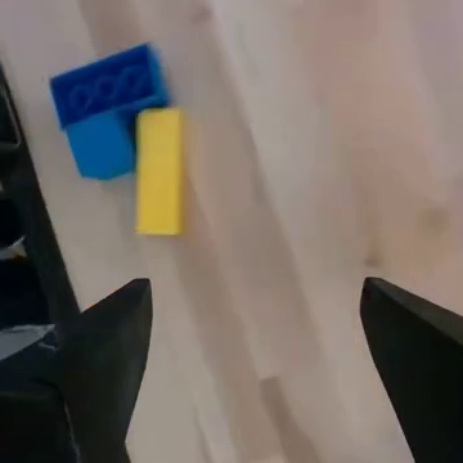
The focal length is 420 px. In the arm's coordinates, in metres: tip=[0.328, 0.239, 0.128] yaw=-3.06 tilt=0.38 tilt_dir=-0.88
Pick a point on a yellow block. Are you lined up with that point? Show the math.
Yellow block: at (158, 121)
Where the gripper would land: (299, 251)
Offset right in the picture ≈ -0.079 m
Offset up in the picture ≈ 0.075 m
Picture right, in the arm's axes = (cos(yaw), sin(yaw)) = (cos(-3.06), sin(-3.06)) = (-0.997, -0.082)
Picture up, in the arm's axes = (-sin(yaw), cos(yaw)) = (0.082, -0.997)
Move = offset right × picture right + offset up × picture up = -0.079 × (-0.997, -0.082) + 0.075 × (0.082, -0.997) = (0.085, -0.068) m
Goal = tip + move = (0.328, 0.239) + (0.085, -0.068) = (0.413, 0.171) m
Length of the move = √(0.085² + (-0.068)²) = 0.109 m
Lined up (within 0.02 m)? 0.109 ≥ 0.02, so no
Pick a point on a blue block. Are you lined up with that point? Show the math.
Blue block: at (98, 135)
Where the gripper would land: (299, 251)
Offset right in the picture ≈ -0.108 m
Offset up in the picture ≈ 0.065 m
Picture right, in the arm's axes = (cos(yaw), sin(yaw)) = (cos(-3.06), sin(-3.06)) = (-0.997, -0.082)
Picture up, in the arm's axes = (-sin(yaw), cos(yaw)) = (0.082, -0.997)
Move = offset right × picture right + offset up × picture up = -0.108 × (-0.997, -0.082) + 0.065 × (0.082, -0.997) = (0.113, -0.056) m
Goal = tip + move = (0.328, 0.239) + (0.113, -0.056) = (0.441, 0.183) m
Length of the move = √(0.113² + (-0.056)²) = 0.126 m
Lined up (within 0.02 m)? 0.126 ≥ 0.02, so no
